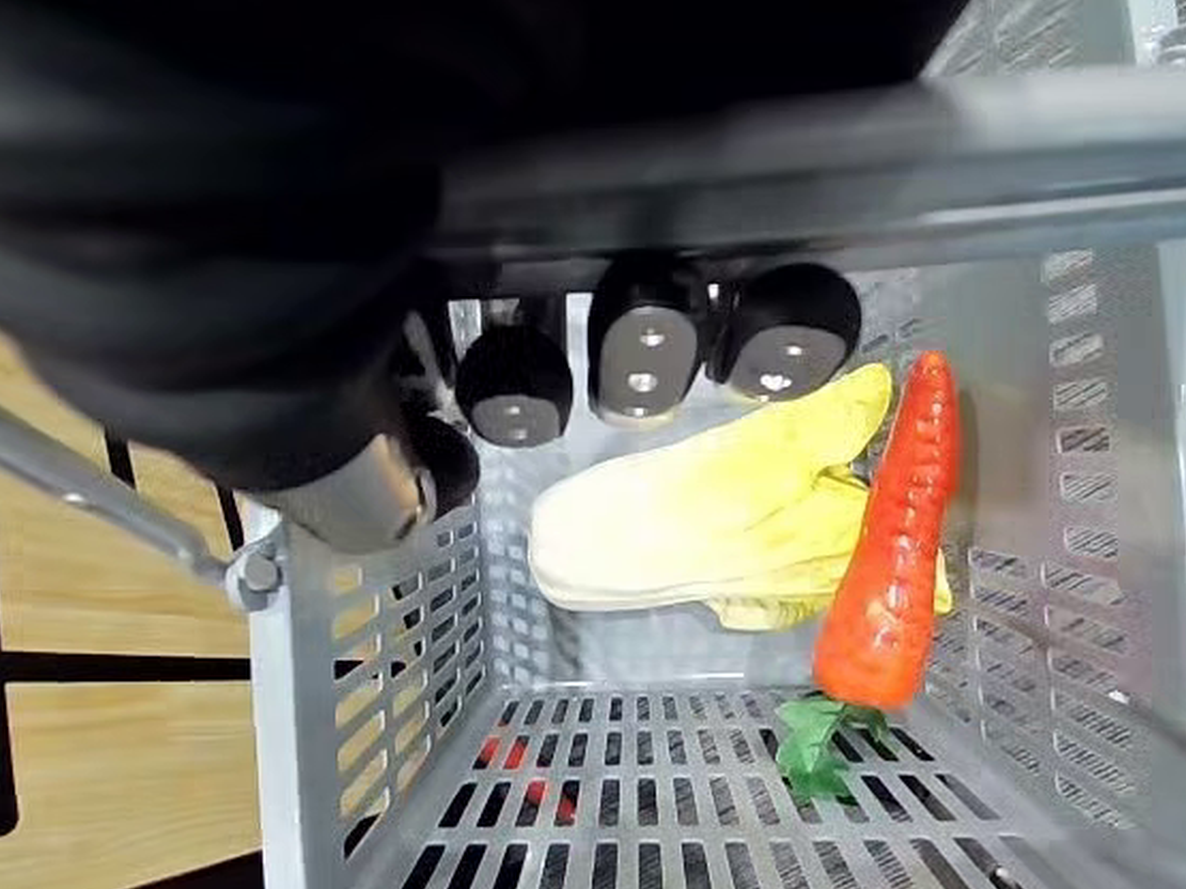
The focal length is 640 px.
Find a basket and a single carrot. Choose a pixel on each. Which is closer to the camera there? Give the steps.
Basket: pixel (368, 654), depth ≈ 21.8 cm
Single carrot: pixel (890, 548), depth ≈ 25.9 cm
Comparison: 21.8 < 25.9
Closer: basket
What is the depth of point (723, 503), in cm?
31.1
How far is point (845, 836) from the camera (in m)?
0.217
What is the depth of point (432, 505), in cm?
10.5
